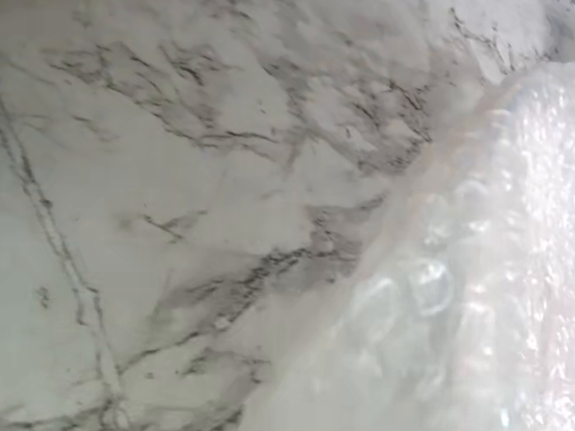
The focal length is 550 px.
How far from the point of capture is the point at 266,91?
262 mm

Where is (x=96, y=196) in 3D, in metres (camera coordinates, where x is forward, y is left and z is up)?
(0.213, 0.063, 0.006)

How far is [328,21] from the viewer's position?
0.290 m

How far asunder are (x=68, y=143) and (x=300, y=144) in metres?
0.101

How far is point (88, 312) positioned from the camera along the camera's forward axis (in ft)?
0.680

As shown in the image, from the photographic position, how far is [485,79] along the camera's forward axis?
1.248ft

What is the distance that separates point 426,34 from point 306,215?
0.153m

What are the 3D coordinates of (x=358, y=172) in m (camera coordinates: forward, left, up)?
(0.292, -0.040, 0.021)

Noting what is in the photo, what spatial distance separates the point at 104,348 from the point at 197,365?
0.118 ft

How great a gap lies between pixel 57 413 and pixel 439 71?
0.891ft

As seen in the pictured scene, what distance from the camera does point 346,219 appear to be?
0.284 metres

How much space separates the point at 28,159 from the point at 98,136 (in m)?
0.024

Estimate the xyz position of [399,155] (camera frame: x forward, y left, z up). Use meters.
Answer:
(0.315, -0.067, 0.033)

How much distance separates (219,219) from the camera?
241 millimetres

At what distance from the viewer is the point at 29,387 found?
0.195 meters

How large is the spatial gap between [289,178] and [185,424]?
4.23 inches

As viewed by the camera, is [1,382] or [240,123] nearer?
[1,382]

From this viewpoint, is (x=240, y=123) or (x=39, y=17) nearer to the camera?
(x=39, y=17)

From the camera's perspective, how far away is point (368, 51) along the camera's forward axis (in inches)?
12.13

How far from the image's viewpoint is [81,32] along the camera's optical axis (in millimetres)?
216
